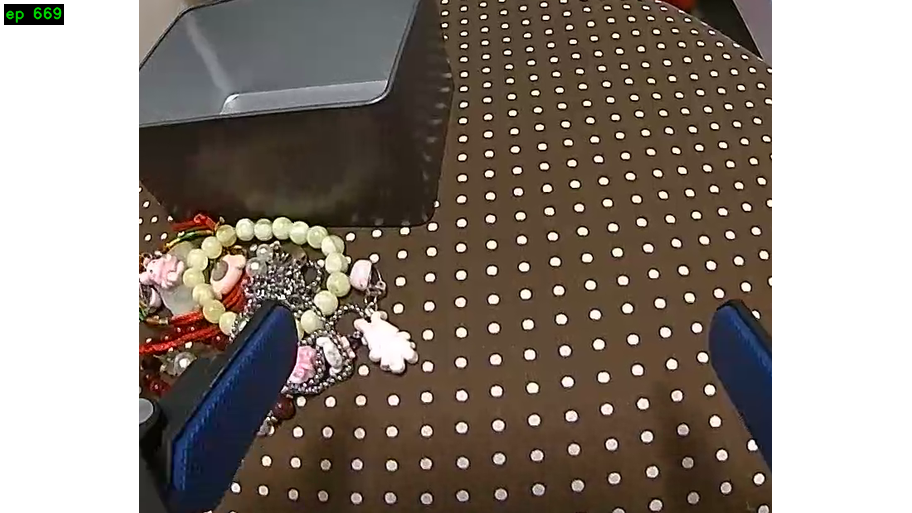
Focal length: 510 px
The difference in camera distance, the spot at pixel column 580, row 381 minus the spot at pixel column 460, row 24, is -0.12 m.
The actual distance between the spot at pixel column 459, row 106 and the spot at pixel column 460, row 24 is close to 0.07 m.
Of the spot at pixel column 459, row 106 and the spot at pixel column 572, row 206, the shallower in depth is the spot at pixel column 572, row 206.
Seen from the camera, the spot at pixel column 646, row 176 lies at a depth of 0.20 m.
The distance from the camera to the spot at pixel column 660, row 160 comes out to 0.21 m.
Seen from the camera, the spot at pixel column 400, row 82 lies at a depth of 0.17 m.
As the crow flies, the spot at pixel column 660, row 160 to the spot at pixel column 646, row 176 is 0.01 m.
